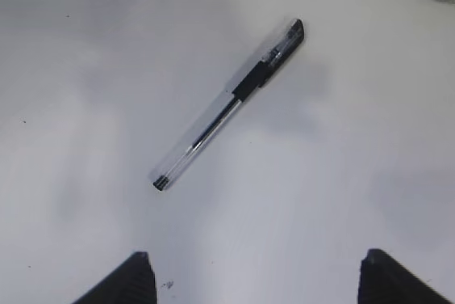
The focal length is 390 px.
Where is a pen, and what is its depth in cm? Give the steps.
Position in the image: (291, 40)
Edge pixels: (158, 188), (303, 25)
Size in the image = √((303 - 158)² + (188 - 25)²) = 218 px
Physical size ≈ 14.8 cm
Depth = focal length · physical size / size in the image = 390 · 14.8 / 218 = 26.5 cm
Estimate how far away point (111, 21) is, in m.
0.27
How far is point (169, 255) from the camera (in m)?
0.28
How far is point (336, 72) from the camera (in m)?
0.28
